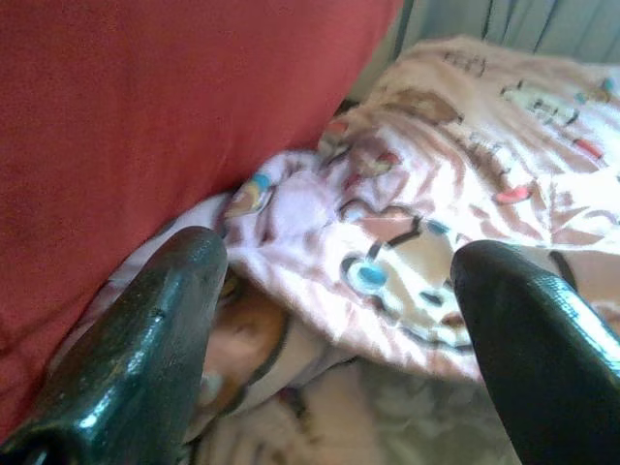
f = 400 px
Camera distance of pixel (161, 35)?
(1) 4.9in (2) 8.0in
(2)
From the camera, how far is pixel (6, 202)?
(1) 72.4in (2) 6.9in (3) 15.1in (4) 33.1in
(2)
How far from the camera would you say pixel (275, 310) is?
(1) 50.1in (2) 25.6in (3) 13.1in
(3)
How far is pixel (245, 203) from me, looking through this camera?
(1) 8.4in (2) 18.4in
(2)
